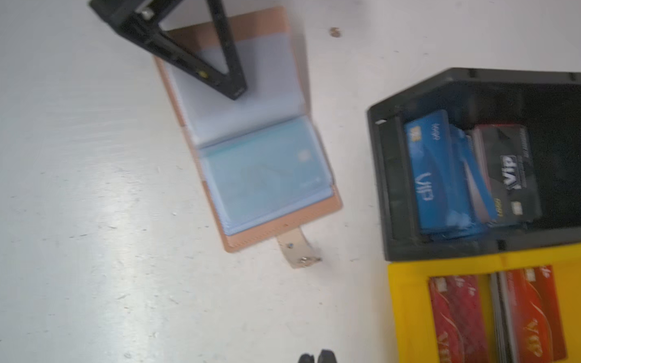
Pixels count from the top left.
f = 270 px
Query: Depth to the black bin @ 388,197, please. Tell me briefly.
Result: Somewhere near 228 millimeters.
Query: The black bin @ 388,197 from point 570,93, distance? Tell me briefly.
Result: I get 168 millimeters.
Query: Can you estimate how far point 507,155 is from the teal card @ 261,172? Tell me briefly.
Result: About 236 millimeters apart.
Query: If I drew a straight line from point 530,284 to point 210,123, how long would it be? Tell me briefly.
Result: Roughly 314 millimeters in a straight line.
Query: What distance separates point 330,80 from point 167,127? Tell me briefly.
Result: roughly 157 millimeters
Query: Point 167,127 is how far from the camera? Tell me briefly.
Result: It's roughly 239 millimeters from the lens.
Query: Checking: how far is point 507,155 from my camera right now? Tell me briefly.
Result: Its depth is about 264 millimeters.
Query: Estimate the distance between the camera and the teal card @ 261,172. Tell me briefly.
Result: Somewhere near 241 millimeters.
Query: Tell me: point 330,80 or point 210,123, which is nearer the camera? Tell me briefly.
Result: Point 210,123, by the look of it.
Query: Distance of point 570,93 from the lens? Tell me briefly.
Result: Close to 229 millimeters.
